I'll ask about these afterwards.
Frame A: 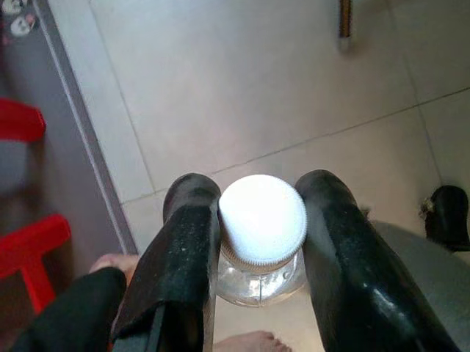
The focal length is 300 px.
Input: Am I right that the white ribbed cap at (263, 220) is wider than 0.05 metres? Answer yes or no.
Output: no
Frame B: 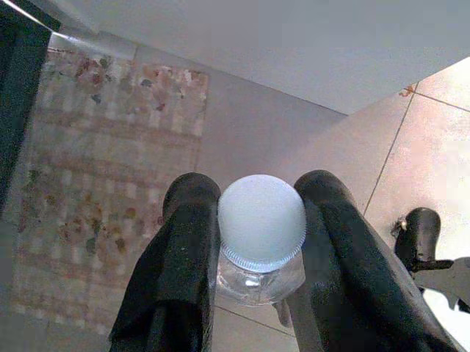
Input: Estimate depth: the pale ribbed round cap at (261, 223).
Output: approx. 0.083 metres
